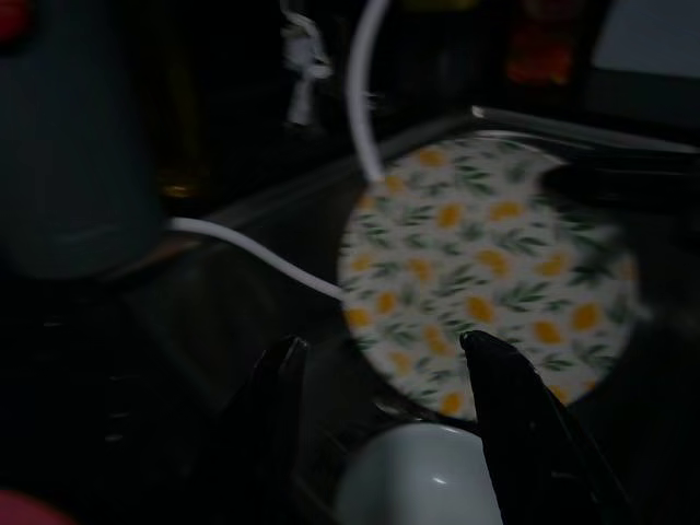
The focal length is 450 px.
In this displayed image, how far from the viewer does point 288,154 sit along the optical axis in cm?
46.1

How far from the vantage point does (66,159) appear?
252 mm

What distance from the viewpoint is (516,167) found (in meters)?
0.27

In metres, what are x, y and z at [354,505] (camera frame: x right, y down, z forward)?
(-0.003, 0.187, 0.331)

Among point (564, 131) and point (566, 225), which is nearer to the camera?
point (566, 225)

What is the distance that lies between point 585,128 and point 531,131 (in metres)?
0.06

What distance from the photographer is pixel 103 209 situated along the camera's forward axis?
0.28 meters

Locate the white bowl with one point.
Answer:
(422, 481)

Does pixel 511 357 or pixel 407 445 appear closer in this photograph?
pixel 511 357

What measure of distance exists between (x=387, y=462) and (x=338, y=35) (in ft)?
1.26

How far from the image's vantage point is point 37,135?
9.37 inches

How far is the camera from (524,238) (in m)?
0.28

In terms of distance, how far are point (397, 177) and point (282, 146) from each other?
20.4 centimetres

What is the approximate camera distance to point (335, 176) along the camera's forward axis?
468 mm

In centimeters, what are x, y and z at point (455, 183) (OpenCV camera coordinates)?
(6.4, -4.9, 29.1)

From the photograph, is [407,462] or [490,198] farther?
[407,462]

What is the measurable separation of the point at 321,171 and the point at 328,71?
0.317 ft

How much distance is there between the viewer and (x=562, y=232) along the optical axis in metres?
0.27
